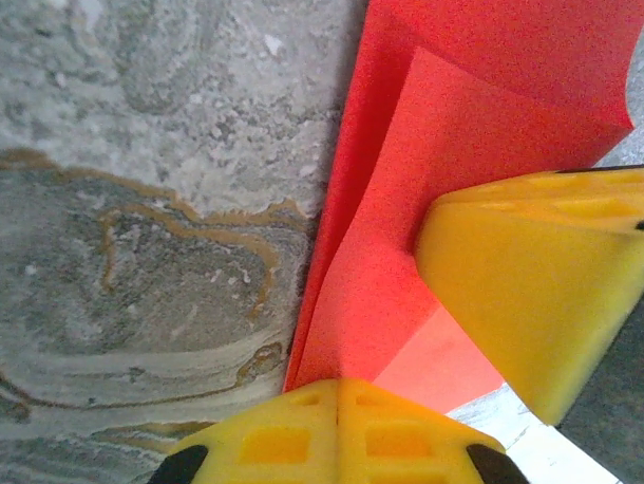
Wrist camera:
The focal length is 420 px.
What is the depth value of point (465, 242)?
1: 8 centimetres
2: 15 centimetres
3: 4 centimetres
1
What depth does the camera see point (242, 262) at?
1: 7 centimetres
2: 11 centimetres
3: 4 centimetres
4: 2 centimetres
1
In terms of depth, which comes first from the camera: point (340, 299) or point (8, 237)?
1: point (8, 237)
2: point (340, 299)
1
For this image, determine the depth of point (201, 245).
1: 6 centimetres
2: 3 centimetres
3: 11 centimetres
1
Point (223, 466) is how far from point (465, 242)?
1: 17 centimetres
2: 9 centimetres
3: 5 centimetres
3
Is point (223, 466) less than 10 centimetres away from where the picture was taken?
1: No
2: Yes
2
